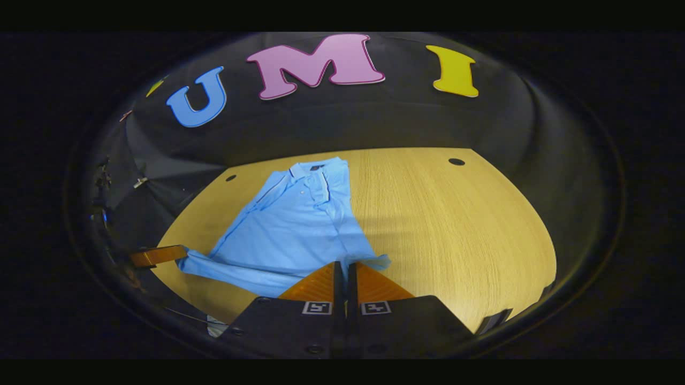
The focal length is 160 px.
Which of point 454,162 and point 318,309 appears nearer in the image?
point 318,309

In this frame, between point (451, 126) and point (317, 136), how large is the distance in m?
0.524

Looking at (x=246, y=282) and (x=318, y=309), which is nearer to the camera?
(x=318, y=309)

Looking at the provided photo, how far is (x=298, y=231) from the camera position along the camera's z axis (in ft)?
1.023

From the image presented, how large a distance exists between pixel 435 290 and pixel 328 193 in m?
0.334

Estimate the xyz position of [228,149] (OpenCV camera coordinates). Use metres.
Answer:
(-0.558, -0.307, 0.585)

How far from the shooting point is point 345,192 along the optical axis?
40.0 cm

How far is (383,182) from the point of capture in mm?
414

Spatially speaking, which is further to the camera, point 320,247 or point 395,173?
point 395,173

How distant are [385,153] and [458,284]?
1.708 feet

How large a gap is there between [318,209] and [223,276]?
0.266 metres

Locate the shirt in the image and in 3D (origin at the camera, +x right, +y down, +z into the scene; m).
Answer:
(289,230), at (-0.110, 0.058, 0.318)

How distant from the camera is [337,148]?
611mm

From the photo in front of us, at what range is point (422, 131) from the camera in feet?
1.568

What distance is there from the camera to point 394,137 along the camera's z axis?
20.87 inches

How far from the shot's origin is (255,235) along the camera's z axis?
312mm

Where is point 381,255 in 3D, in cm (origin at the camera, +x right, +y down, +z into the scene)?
(6.4, 9.4, 25.3)

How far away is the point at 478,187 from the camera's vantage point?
1.100ft
